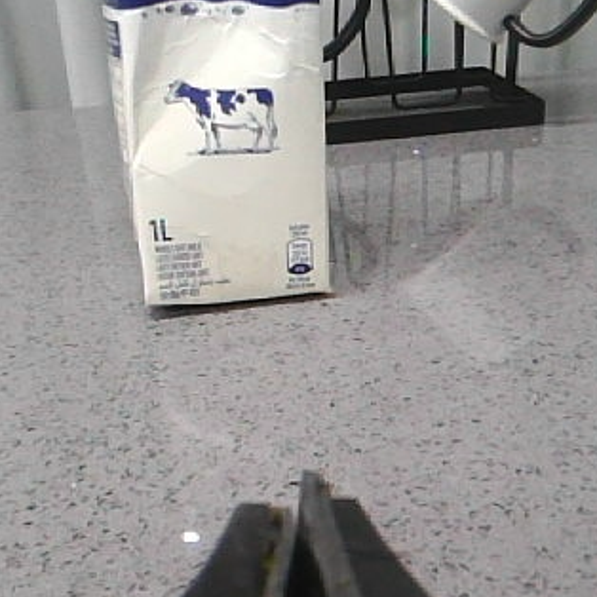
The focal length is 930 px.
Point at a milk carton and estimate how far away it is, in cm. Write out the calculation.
Position in the image: (215, 38)
Endpoints: (118, 120), (321, 112)
Apparent size = sqrt((321 - 118)^2 + (120 - 112)^2) = 203 px
Physical size ≈ 7.2 cm
Depth = focal length * physical size / apparent size = 930 * 7.2 / 203 = 33.0 cm
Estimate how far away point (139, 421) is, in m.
0.293
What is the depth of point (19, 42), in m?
0.737
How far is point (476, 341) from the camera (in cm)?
32.7
